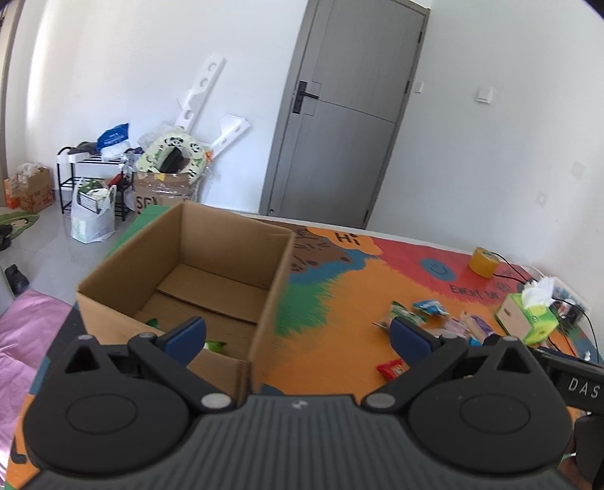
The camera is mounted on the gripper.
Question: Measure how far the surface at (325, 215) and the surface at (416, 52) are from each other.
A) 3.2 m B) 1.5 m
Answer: B

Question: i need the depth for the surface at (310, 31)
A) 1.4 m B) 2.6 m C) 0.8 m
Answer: A

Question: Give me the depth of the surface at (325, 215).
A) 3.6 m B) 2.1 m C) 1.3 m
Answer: B

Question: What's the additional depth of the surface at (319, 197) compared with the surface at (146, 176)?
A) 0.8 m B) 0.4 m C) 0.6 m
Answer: C

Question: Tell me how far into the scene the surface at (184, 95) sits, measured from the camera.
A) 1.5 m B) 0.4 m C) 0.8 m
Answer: A

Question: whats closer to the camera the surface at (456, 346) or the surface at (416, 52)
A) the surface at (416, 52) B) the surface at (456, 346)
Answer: B

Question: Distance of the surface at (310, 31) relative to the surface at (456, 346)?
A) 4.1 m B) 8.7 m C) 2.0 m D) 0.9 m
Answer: C

